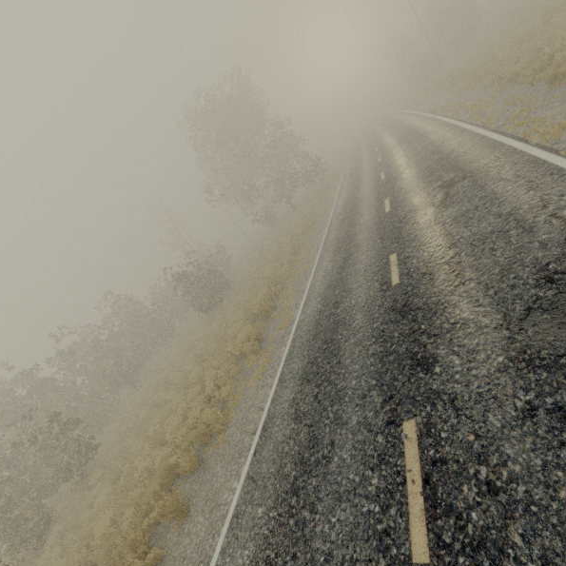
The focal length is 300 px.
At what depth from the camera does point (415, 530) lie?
10.0 feet

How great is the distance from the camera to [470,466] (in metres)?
3.14

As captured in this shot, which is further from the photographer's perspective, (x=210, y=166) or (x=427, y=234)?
(x=210, y=166)

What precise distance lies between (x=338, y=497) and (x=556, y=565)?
2.25 metres

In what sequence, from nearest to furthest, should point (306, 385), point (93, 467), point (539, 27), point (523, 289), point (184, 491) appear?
1. point (523, 289)
2. point (306, 385)
3. point (184, 491)
4. point (93, 467)
5. point (539, 27)

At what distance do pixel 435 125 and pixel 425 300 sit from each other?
14513mm

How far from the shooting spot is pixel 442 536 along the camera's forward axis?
2860 millimetres

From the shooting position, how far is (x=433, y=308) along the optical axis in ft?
17.6

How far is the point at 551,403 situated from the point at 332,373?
3540mm

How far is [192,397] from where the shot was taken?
473 inches

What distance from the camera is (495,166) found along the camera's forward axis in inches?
309

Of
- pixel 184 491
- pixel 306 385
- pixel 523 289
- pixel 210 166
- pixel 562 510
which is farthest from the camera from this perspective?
pixel 210 166

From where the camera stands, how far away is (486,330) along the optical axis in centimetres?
426

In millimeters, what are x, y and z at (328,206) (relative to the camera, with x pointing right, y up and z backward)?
(3289, 5496, -22183)

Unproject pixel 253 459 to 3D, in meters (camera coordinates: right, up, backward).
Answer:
(-0.59, -3.54, -6.02)

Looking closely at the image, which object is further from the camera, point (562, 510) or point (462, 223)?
point (462, 223)

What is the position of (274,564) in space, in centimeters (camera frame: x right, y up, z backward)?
(-11, -368, -391)

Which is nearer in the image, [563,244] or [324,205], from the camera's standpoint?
[563,244]

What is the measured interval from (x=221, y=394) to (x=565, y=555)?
28.9 feet

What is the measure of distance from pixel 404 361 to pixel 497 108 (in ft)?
38.4

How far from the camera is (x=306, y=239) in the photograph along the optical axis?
759 inches
